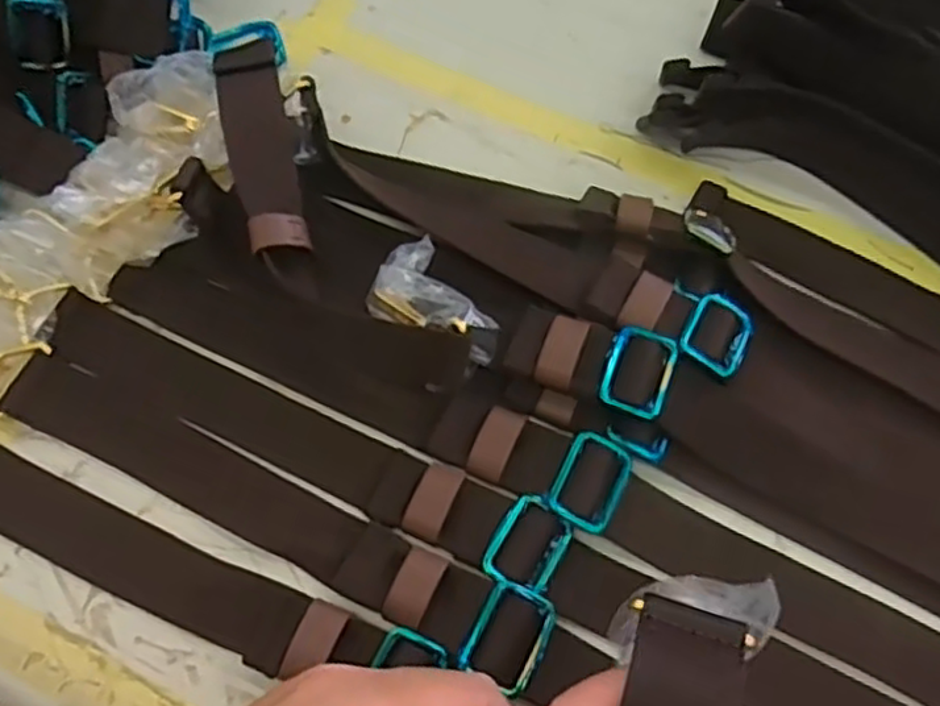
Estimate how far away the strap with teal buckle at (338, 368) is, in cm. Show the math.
Endpoints: (119, 274), (623, 504)
Actual size ~ 27.6 cm
Apparent size = sqrt((623 - 119)**2 + (504 - 274)**2) = 554 px
Focal length ~ 820 px
Distance = focal length * actual size / apparent size = 820 * 27.6 / 554 = 40.9 cm
